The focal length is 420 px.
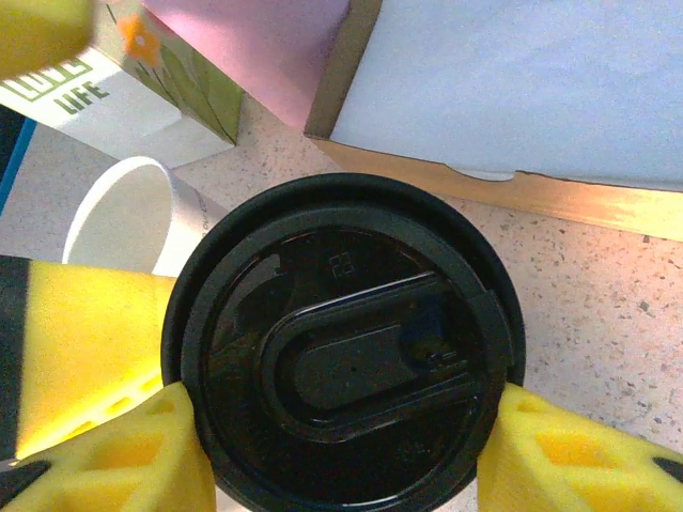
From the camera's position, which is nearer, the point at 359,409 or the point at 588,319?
the point at 359,409

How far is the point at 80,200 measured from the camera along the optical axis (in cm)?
46.2

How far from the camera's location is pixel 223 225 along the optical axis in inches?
3.63

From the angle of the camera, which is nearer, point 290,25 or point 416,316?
point 416,316

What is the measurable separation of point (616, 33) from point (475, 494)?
0.222 metres

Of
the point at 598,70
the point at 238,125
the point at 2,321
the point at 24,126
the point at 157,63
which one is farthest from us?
the point at 24,126

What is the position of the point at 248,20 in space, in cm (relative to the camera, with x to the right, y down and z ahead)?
(-4.9, -12.3, 21.9)

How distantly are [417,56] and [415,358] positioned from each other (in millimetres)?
208

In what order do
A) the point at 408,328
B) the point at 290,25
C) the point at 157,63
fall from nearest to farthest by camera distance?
the point at 408,328 → the point at 290,25 → the point at 157,63

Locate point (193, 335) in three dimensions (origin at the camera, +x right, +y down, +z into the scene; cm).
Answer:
(-3.1, 1.7, 8.8)

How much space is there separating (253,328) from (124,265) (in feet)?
0.639

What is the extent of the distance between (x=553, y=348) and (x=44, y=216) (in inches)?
21.80

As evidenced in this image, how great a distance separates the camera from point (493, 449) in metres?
0.078

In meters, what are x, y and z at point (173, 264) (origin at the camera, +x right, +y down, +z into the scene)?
(-0.076, 0.004, 0.189)

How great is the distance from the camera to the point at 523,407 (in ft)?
0.264

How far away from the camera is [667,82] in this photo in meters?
0.174

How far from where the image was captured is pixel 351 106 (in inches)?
9.75

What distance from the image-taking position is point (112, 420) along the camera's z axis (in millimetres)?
75

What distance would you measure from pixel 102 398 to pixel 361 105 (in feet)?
0.655

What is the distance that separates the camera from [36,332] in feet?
0.383

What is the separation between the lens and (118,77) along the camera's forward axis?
0.271 meters

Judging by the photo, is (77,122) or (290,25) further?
(77,122)

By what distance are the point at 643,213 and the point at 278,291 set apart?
15.7cm
